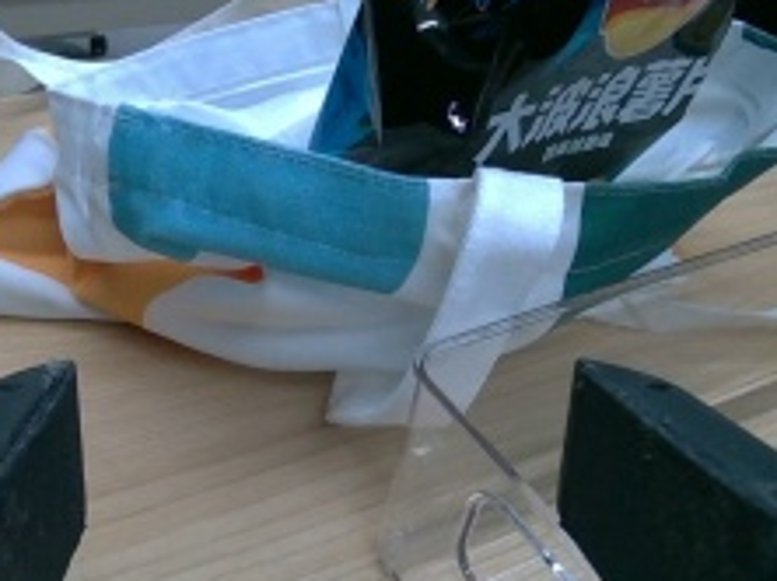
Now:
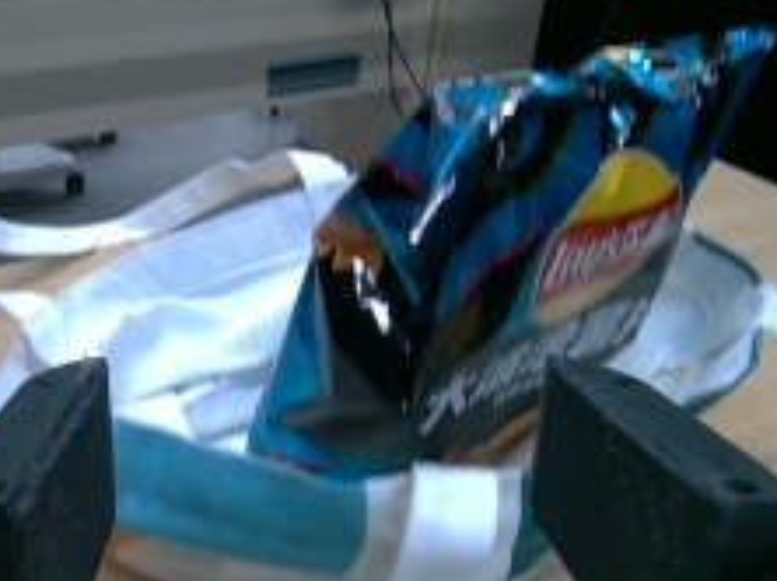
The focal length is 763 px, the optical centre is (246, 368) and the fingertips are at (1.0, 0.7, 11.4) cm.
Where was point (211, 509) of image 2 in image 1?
[263, 212]
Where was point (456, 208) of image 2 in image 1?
out of view
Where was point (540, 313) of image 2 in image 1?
[610, 29]
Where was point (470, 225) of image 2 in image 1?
out of view
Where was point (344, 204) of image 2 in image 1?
out of view
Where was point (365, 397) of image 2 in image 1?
[417, 127]
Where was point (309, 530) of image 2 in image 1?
[366, 233]
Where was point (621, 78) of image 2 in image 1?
out of view
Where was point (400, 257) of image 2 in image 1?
out of view
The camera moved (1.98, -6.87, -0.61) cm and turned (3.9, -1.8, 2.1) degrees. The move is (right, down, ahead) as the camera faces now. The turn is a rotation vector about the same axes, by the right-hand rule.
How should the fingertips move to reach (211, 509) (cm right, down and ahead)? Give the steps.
Same point in image 1: (263, 212)
Lens distortion: small
With the camera's turn undone = (263, 212) rotated by (-3.9, 1.8, -2.1) degrees = (282, 264)
Disparity in y = 264 - 509 = -245 px
Pixels from centre = 264 - 368 = -104 px
Depth = (focal length · move down - pixels from centre · move ahead) / disparity = (763 · (-6.87) - (-104) · (-0.61)) / (-245) = (-5241.81 - 63.44) / (-245) = -5305.25 / (-245) = 21.7 cm
Right of the camera = (x - centre x) · depth / focal length = (211 - 246) · 21.7 / 763 = -1.0 cm
Down from the camera = (y - centre y) · depth / focal length = (509 - 368) · 21.7 / 763 = 4.0 cm
From the fingertips = (right, down, depth) - fingertips = (-1.0, 4.0, 21.7) - (1.0, 0.7, 11.4) = (-2.0, 3.3, 10.3) cm
If I closed now, would that point be between the fingertips? no
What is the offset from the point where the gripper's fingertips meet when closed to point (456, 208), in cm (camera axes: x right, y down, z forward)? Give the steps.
Same point in image 1: out of view, so can't triangulate
Estimated depth ≈ 20.3 cm
Right of the camera = (x - centre x) · depth / focal length = (456 - 246) · 20.3 / 763 = 5.6 cm
Down from the camera = (y - centre y) · depth / focal length = (208 - 368) · 20.3 / 763 = -4.3 cm
From the fingertips = (right, down, depth) - fingertips = (5.6, -4.3, 20.3) - (1.0, 0.7, 11.4) = (4.6, -5.0, 8.9) cm
If I closed now, would that point be between the fingertips? no
